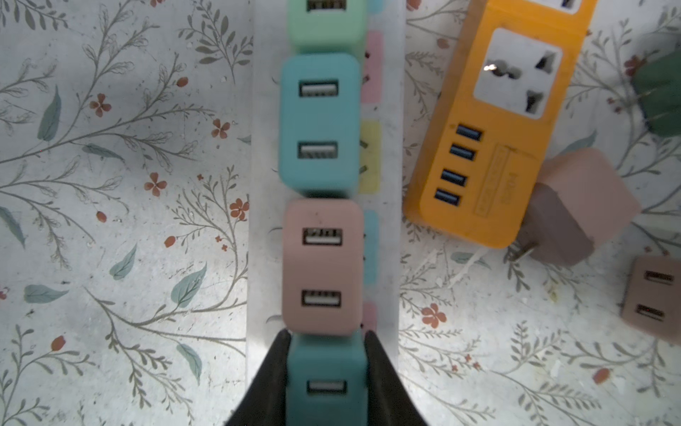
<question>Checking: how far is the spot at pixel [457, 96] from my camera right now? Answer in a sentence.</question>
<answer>Looking through the camera, the spot at pixel [457, 96] is about 11.7 cm away.</answer>
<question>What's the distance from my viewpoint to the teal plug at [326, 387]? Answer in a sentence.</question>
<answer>In camera coordinates, the teal plug at [326, 387] has a depth of 6.8 cm.</answer>
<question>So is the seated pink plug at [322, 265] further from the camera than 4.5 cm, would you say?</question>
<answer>yes</answer>
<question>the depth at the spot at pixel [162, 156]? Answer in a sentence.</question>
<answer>Along the camera's viewing axis, the spot at pixel [162, 156] is 15.6 cm out.</answer>
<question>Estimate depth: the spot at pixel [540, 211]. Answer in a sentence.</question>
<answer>Measured from the camera, the spot at pixel [540, 211] is 11.8 cm away.</answer>
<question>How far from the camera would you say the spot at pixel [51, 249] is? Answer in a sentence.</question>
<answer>From the viewpoint of this photo, the spot at pixel [51, 249] is 16.0 cm away.</answer>
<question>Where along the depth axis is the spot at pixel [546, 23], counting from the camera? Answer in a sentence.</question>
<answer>The spot at pixel [546, 23] is at a depth of 11.5 cm.</answer>
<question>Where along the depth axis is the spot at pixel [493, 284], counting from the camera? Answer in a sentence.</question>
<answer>In camera coordinates, the spot at pixel [493, 284] has a depth of 14.5 cm.</answer>
